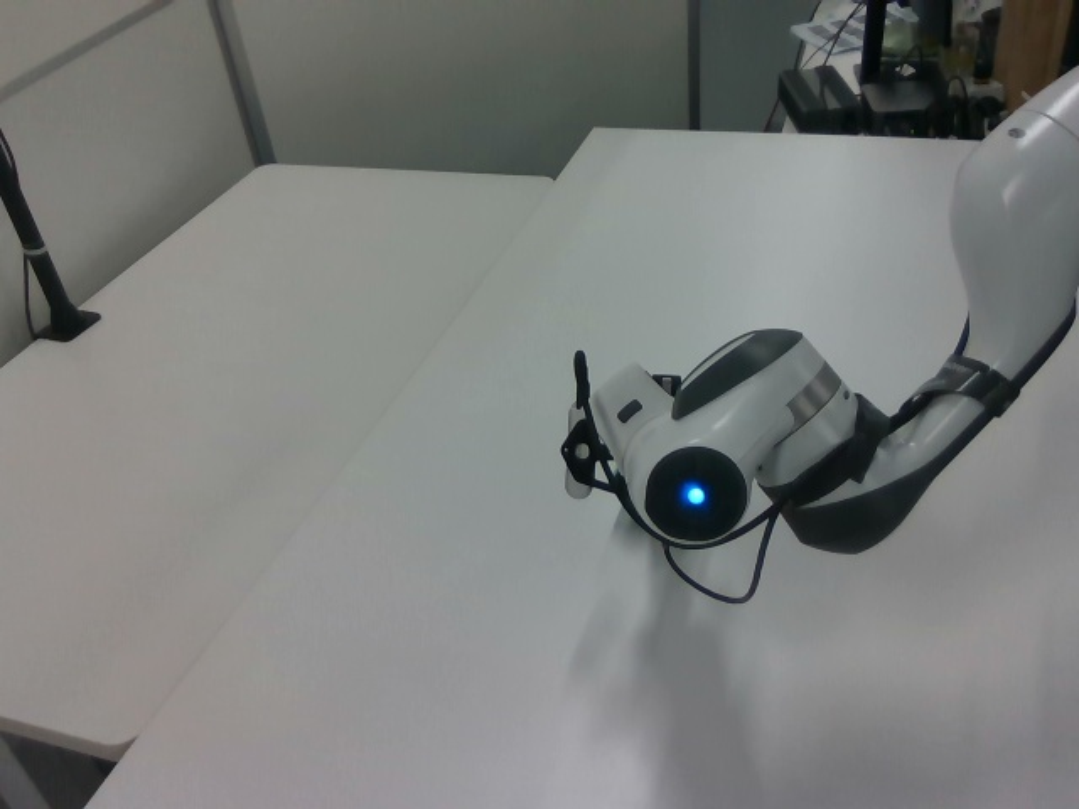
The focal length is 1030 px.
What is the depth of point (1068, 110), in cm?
68.8
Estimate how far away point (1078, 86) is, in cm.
69.5
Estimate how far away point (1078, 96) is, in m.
0.690
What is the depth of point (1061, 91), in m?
0.701
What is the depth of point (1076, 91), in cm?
69.3
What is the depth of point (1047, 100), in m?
0.704
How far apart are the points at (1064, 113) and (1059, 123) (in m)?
0.007
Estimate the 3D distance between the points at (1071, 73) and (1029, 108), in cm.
3.9
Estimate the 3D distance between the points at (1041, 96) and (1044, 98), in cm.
0.6
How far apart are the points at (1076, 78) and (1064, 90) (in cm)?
1.3
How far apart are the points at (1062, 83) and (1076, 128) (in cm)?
4.7
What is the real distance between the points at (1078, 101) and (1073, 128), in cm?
2.1
